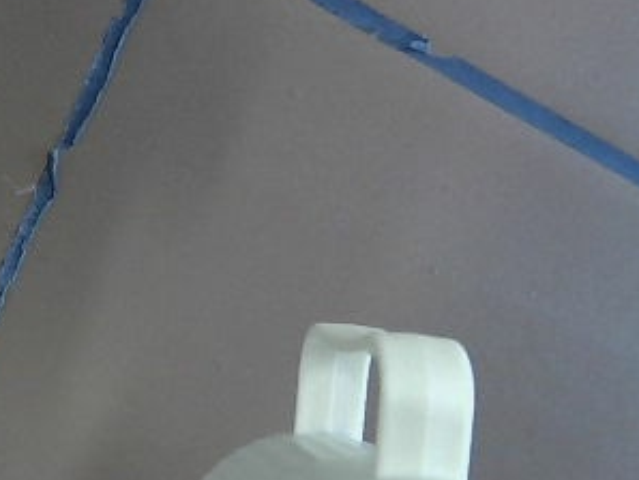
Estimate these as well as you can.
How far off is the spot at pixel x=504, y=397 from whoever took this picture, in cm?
roughly 50.9 centimeters
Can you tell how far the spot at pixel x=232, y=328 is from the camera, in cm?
roughly 45.4 centimeters
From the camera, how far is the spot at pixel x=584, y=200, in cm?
roughly 49.7 centimeters
